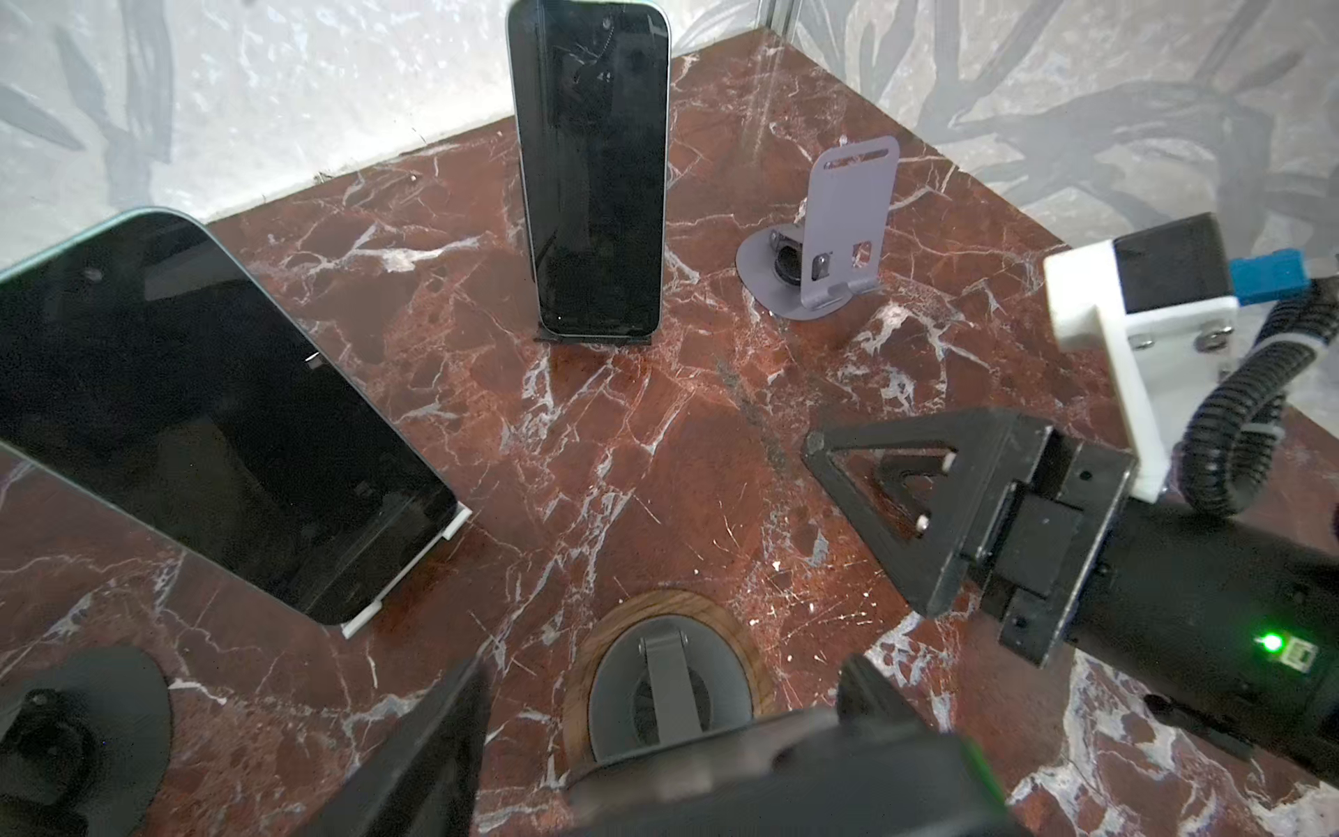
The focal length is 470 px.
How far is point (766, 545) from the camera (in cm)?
25.1
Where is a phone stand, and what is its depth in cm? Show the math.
Location: (602, 653)
Endpoints: (564, 700), (751, 640)
Apparent size = √((751 − 564)² + (700 − 640)²) = 196 px
Physical size ≈ 9.0 cm
Depth = focal length × physical size ÷ apparent size = 470 × 9.0 ÷ 196 = 21.6 cm
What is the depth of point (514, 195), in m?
0.360
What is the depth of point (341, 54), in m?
0.343
